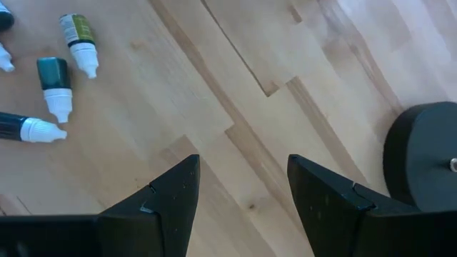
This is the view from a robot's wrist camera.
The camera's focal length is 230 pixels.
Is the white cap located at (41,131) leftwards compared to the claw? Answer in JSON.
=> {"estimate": true}
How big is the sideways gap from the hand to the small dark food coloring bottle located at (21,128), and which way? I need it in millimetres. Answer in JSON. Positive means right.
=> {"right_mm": -155}
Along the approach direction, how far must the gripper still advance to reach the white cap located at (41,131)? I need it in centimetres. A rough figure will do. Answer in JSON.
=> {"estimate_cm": 6}
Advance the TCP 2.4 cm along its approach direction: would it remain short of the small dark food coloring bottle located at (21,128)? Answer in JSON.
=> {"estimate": true}
